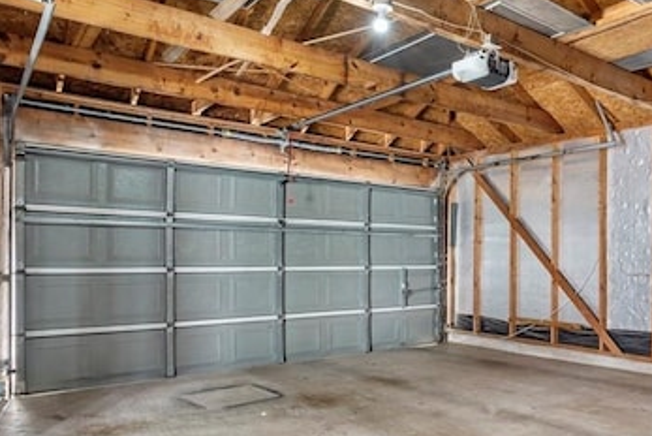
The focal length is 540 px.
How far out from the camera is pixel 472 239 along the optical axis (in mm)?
7550

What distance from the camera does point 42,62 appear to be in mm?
4636

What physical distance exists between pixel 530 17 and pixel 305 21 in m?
2.28

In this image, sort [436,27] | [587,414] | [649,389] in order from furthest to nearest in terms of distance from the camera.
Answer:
[649,389] → [587,414] → [436,27]

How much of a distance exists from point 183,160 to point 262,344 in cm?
220

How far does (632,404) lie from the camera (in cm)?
408

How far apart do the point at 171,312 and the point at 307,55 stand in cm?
298

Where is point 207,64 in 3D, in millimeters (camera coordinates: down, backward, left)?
(-1414, -5347, 1069)

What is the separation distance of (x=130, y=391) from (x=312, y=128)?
3611 millimetres

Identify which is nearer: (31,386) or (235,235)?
(31,386)

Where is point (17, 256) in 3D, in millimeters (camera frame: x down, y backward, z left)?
(359, -5075, 2656)

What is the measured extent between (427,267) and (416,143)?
180cm

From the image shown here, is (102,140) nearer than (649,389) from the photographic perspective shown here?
No

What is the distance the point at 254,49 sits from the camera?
13.9ft

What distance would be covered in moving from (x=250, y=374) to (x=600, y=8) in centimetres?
462

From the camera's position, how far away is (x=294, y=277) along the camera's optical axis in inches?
257

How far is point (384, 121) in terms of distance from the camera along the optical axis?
20.9 feet

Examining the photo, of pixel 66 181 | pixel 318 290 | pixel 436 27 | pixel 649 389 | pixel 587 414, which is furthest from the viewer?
pixel 318 290

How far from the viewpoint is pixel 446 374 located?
5.43 meters

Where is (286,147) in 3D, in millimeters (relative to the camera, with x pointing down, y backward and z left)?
(-815, -6590, 427)

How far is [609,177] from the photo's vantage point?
5.94 m

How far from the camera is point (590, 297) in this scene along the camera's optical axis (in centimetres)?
603

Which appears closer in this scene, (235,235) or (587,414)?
(587,414)
